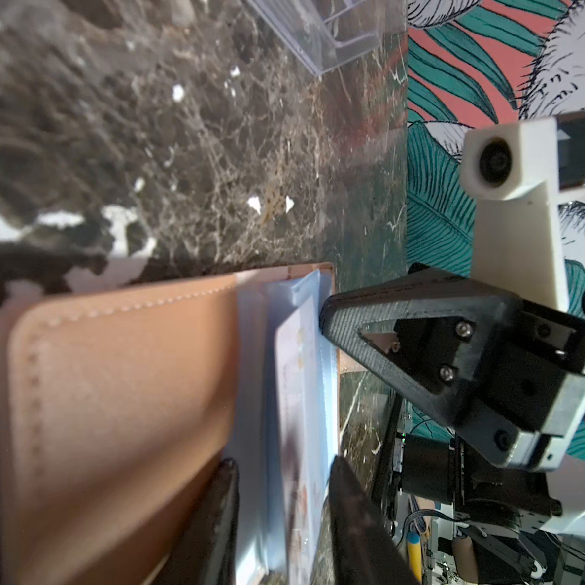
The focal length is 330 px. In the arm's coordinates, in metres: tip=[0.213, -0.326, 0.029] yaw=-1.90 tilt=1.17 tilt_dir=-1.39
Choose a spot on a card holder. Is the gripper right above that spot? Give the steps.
Card holder: pixel (123, 409)
Spot straight below the gripper: (224, 463)
Gap right in the picture ≈ -0.042 m
Gap up in the picture ≈ 0.029 m
Picture right, in the arm's axes = (cos(yaw), sin(yaw)) = (cos(-1.90), sin(-1.90)) = (-0.323, -0.946)
Picture up, in the arm's axes = (-sin(yaw), cos(yaw)) = (0.946, -0.323)
Move = gap right * picture right + gap up * picture up = -0.042 * (-0.323, -0.946) + 0.029 * (0.946, -0.323) = (0.041, 0.030) m
Target = tip + move = (0.213, -0.326) + (0.041, 0.030) = (0.254, -0.296) m
Length of the move = sqrt(0.041^2 + 0.030^2) = 0.051 m
Lined up (within 0.02 m)? 0.051 >= 0.02, so no
